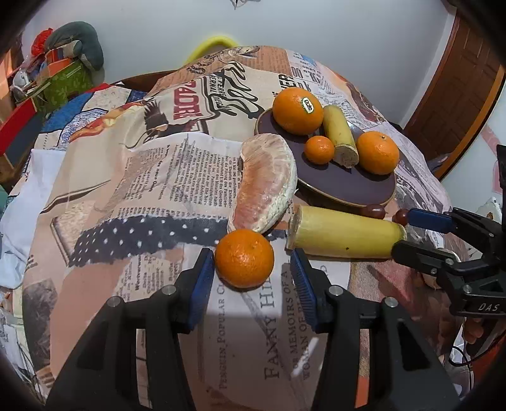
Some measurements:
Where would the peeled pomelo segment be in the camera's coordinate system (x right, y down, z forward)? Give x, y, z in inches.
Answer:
(0.4, -0.5, 5.7)
